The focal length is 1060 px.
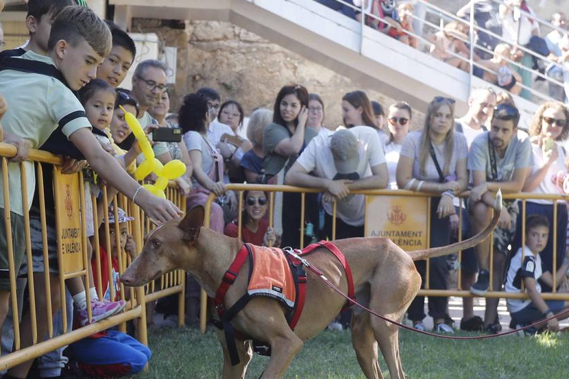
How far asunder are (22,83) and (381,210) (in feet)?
15.9

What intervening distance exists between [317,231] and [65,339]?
181 inches

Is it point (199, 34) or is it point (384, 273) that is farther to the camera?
point (199, 34)

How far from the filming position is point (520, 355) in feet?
23.9

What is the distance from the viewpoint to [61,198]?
17.5 feet

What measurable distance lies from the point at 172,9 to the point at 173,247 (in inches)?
535

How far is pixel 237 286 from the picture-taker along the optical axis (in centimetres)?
461

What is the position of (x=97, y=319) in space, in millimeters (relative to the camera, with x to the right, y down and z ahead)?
(-1061, 735, 5953)

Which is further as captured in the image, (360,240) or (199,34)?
(199,34)

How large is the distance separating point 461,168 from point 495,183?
352 mm

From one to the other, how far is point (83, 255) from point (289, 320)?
56.2 inches

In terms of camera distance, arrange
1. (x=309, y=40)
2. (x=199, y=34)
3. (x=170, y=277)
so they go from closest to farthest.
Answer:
(x=170, y=277)
(x=309, y=40)
(x=199, y=34)

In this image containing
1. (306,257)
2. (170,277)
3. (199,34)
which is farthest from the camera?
(199,34)

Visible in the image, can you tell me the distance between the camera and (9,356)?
4.50 meters

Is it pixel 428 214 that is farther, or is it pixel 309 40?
pixel 309 40

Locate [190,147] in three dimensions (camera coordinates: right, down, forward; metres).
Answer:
(-0.85, -0.38, 9.57)

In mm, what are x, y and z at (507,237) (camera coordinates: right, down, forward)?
(2027, 441, 9725)

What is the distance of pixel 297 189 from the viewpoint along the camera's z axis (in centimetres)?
928

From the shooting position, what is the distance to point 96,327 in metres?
5.70

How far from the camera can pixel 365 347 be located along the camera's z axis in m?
5.06

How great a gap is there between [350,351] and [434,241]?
2.23m

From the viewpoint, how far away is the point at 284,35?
17.5 m

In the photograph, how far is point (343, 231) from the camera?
9.66 meters
